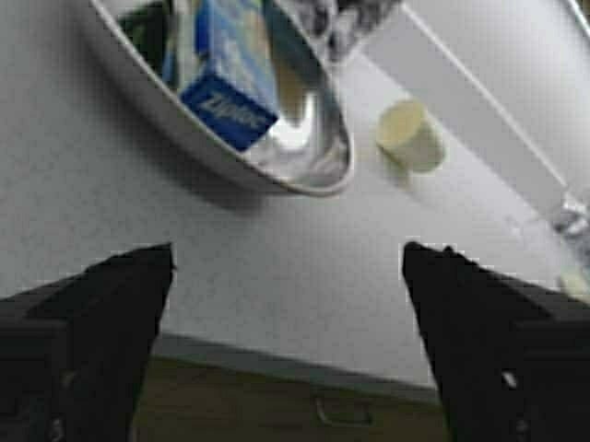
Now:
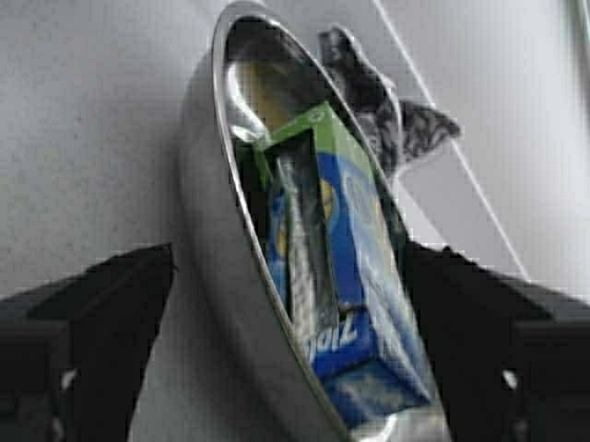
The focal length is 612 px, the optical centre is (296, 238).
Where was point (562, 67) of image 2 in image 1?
out of view
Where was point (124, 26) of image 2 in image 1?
out of view
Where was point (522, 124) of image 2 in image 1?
out of view
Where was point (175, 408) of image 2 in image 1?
[62, 108]
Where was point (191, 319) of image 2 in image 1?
[80, 73]
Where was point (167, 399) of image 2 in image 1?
[55, 102]
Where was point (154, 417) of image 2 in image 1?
[44, 106]
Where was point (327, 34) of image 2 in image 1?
out of view
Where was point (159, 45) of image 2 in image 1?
out of view
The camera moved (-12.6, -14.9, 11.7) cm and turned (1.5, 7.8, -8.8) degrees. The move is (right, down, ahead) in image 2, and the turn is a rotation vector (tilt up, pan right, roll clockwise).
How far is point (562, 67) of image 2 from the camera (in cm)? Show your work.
In image 1: out of view, so can't triangulate
Depth by eye ≈ 74.5 cm
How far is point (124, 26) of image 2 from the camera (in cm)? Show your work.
In image 1: out of view, so can't triangulate
Depth by eye ≈ 29.6 cm
